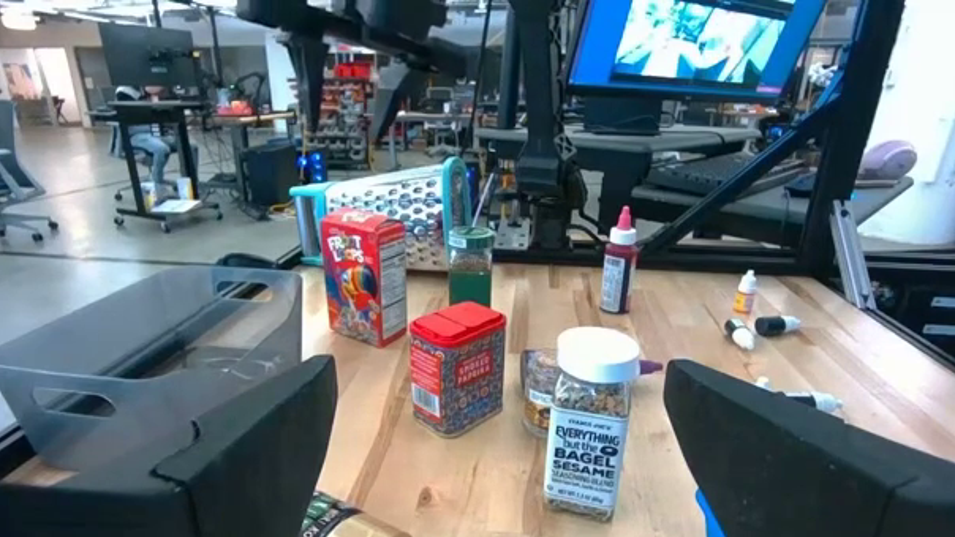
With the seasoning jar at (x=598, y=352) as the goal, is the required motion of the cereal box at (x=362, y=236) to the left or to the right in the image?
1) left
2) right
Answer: 2
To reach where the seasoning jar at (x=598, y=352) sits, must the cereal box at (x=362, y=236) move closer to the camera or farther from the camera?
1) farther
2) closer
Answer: 2
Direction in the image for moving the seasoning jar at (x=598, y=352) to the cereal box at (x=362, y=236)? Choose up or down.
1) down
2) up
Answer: 2
